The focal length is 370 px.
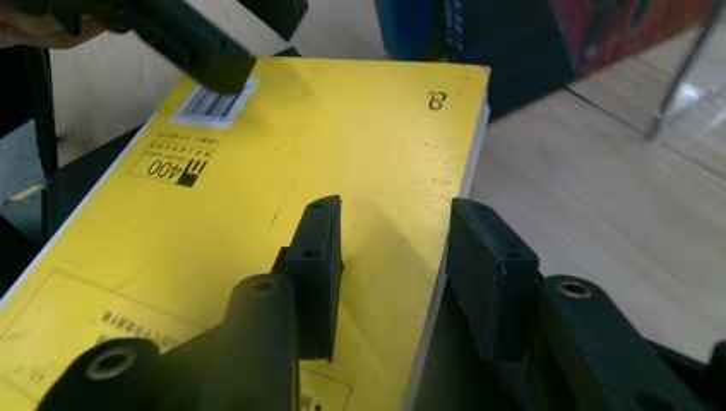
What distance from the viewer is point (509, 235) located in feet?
0.251

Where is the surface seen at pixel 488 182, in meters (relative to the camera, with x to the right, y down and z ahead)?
(0.060, -0.011, 0.177)

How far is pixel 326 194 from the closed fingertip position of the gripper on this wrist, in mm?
22

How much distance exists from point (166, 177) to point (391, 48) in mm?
152

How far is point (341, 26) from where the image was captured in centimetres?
27.1

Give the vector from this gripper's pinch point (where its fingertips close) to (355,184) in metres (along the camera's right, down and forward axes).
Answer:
(-0.011, -0.013, 0.009)

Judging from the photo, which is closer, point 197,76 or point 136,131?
point 197,76

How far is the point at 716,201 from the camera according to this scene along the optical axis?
0.151m

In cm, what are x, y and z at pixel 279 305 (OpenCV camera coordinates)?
(-1.3, 1.6, 6.0)

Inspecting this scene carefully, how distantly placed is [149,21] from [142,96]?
7.41 inches

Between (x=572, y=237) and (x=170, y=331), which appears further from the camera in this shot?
(x=572, y=237)

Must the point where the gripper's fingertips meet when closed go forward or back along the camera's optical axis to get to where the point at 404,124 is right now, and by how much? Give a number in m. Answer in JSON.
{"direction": "forward", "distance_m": 0.021}

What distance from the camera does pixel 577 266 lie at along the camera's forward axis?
0.487ft

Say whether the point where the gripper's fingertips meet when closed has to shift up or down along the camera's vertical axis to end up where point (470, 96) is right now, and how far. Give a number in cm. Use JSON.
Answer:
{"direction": "up", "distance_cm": 4.3}

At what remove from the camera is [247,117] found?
151 mm

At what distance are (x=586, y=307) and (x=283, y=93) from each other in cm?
13.4

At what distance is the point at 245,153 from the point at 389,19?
0.417 ft

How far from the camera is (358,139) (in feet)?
0.446

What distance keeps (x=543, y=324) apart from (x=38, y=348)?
13.1 centimetres

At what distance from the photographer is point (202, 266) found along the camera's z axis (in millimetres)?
109

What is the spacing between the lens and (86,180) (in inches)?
7.08

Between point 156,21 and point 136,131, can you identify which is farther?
point 136,131

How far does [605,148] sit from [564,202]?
0.123 ft

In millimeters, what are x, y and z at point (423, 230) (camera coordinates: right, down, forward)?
(16, 7, 99)

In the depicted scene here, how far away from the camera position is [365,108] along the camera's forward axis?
0.465ft

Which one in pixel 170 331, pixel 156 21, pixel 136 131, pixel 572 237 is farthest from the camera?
pixel 136 131

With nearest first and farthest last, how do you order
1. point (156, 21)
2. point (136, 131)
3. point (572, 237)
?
point (156, 21)
point (572, 237)
point (136, 131)
